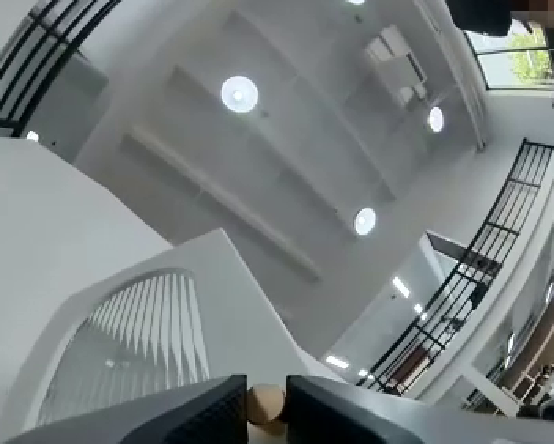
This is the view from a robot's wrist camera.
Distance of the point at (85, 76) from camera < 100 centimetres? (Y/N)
N
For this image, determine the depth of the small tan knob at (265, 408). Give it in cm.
The camera is 8.8 centimetres from the small tan knob at (265, 408).
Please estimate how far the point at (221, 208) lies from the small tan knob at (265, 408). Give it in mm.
I get 4420 millimetres.
